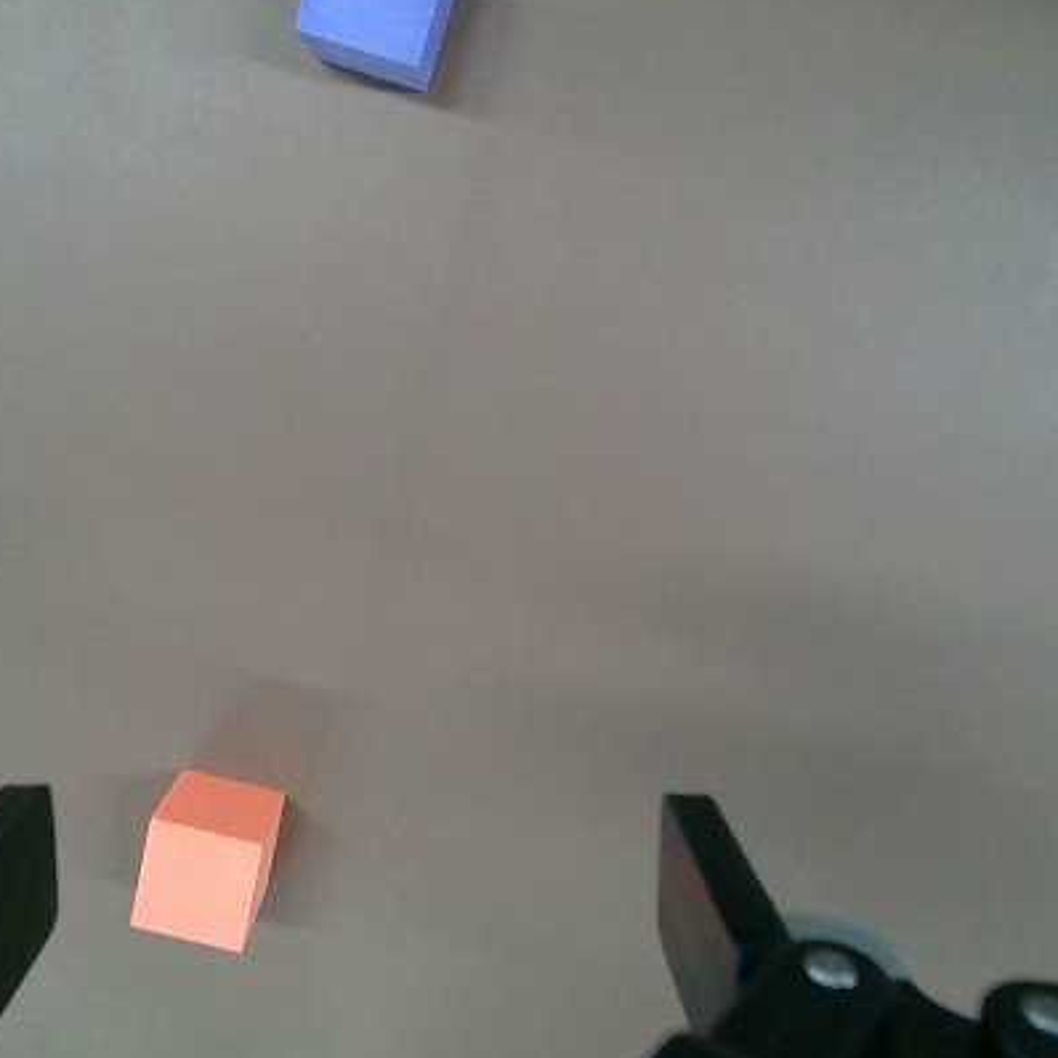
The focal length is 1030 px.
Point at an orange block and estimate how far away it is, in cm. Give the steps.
Pixel: (211, 833)
Edges: (147, 844), (266, 873)
Span in the image = √((266 - 147)² + (873 - 844)²) = 122 px
Actual span ≈ 6.3 cm
Depth = focal length × actual span / span in the image = 1030 × 6.3 / 122 = 53.2 cm
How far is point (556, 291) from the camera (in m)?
0.533
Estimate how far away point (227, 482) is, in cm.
55.7
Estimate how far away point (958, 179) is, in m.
0.515
